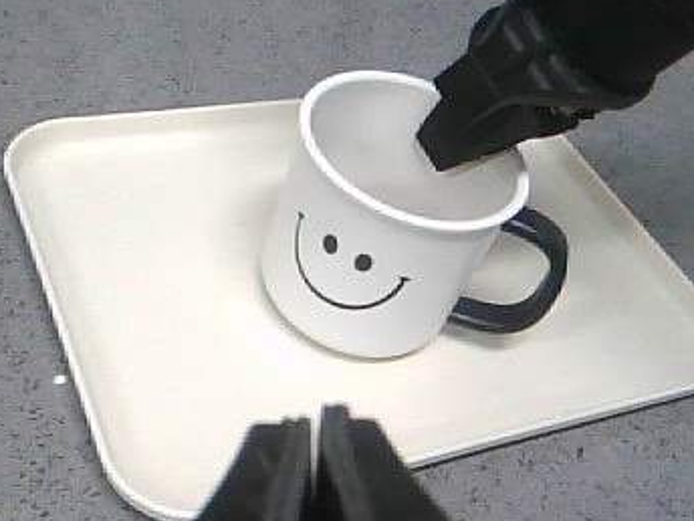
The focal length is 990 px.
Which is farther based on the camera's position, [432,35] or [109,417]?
[432,35]

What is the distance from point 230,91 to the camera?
534 millimetres

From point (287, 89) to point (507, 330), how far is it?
20.4 cm

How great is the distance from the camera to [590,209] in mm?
537

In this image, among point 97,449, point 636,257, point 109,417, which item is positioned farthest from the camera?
point 636,257

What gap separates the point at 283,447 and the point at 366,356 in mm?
298

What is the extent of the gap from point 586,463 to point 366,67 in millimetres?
276

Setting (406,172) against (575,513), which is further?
(406,172)

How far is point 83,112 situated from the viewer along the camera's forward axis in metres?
0.490

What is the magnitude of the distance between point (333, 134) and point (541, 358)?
138 millimetres

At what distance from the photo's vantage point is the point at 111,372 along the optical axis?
14.97 inches

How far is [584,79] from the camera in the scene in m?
0.350

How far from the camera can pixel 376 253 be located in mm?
364

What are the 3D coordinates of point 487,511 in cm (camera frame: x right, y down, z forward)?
(5.4, 9.7, 38.4)

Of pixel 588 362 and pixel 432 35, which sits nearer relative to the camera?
pixel 588 362

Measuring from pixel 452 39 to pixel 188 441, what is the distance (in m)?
0.362

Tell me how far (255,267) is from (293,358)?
0.052 metres

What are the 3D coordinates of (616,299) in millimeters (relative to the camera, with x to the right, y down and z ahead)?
(131, 19, 490)

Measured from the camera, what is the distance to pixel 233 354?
0.400 metres

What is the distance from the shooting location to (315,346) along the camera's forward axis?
414mm

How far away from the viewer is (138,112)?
501 mm

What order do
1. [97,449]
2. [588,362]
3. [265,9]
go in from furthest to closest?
[265,9], [588,362], [97,449]

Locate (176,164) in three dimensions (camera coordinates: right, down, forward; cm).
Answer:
(-8.2, -4.6, 47.5)
